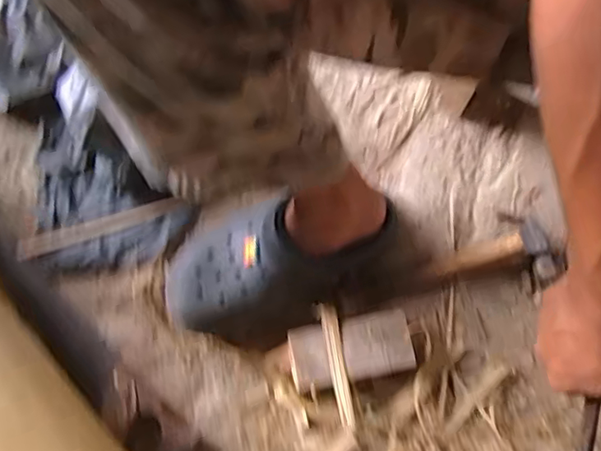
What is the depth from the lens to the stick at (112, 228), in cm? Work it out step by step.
Edge pixels: (17, 251), (186, 202)
Actual size across the view ≈ 20.8 cm
Apparent size = √((186 − 17)² + (251 − 202)²) = 176 px
Focal length ≈ 560 px
Depth = focal length × actual size ÷ apparent size = 560 × 20.8 ÷ 176 = 66.2 cm
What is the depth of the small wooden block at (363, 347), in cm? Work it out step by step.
Edge pixels: (290, 366), (411, 335)
Actual size across the view ≈ 13.7 cm
Apparent size = √((411 − 290)² + (366 − 335)²) = 125 px
Depth = focal length × actual size ÷ apparent size = 560 × 13.7 ÷ 125 = 61.4 cm
